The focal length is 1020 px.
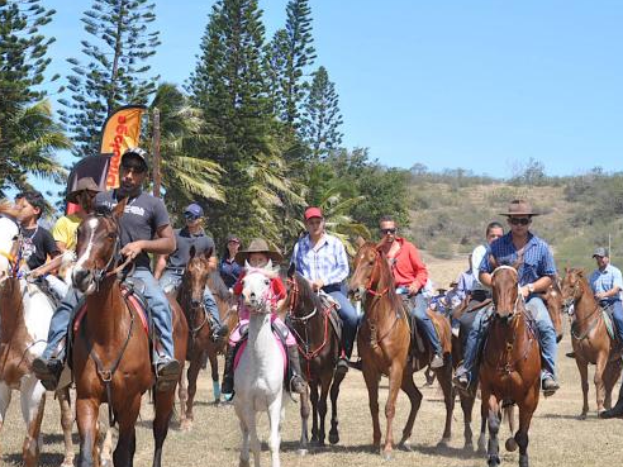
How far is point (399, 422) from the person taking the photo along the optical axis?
54.5 ft

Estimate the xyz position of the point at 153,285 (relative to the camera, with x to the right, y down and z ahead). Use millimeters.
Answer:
(-1410, 464, 9115)

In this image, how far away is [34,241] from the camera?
10.5m

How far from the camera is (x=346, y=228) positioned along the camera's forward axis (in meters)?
54.5

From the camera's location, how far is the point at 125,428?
28.0ft

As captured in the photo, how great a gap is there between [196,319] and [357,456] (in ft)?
12.1

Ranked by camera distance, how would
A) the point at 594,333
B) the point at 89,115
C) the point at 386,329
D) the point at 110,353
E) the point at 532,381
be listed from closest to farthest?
the point at 110,353
the point at 532,381
the point at 386,329
the point at 594,333
the point at 89,115

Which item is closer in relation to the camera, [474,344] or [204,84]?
[474,344]

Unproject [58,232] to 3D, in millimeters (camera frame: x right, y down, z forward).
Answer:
(-3412, -17, 13781)

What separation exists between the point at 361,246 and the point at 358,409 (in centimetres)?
627

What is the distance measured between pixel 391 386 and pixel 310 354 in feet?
3.70

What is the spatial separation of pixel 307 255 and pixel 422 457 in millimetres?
3043

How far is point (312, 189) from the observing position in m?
53.5

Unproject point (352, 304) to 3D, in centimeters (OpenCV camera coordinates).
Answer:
(58, 100, 1442)

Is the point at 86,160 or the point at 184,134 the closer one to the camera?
the point at 86,160

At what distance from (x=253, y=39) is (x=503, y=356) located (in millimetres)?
36074

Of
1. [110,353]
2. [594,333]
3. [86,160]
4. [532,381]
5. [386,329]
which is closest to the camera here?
[110,353]

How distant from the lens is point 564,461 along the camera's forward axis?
12.6 meters

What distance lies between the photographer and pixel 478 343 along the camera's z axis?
11.2 m

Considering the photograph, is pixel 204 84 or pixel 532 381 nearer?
pixel 532 381

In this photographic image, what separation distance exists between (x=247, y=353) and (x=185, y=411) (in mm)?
5235

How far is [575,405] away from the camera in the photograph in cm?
2099

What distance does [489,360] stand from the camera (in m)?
11.0
